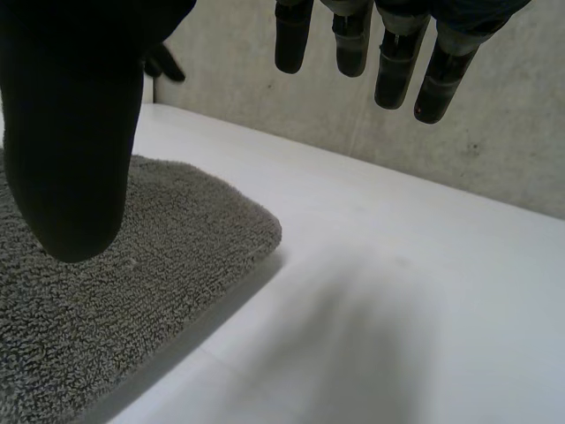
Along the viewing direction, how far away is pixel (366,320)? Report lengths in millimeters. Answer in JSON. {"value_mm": 283}
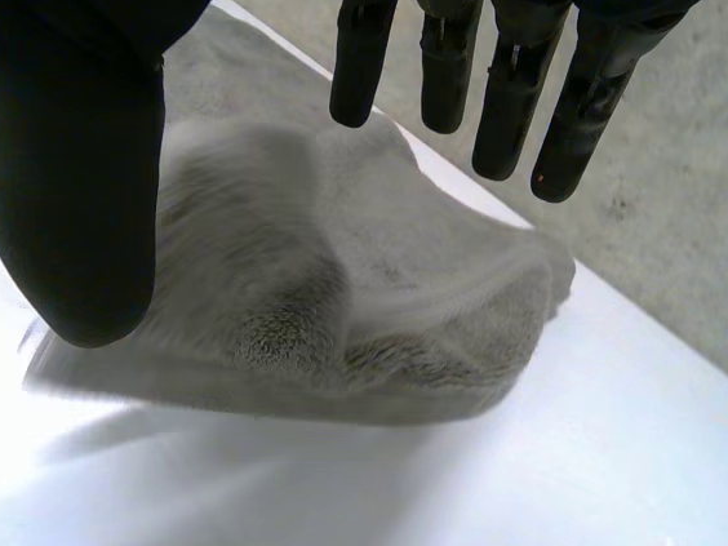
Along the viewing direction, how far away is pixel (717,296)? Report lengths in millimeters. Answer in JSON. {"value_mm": 526}
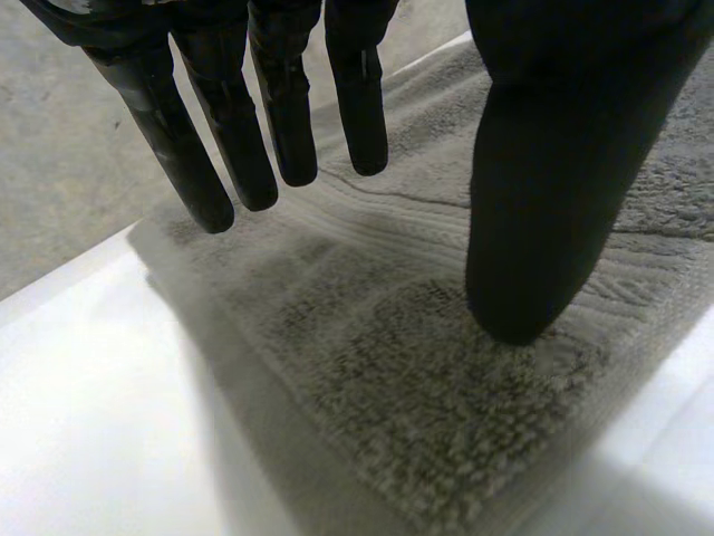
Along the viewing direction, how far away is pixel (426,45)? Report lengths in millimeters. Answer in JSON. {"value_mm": 651}
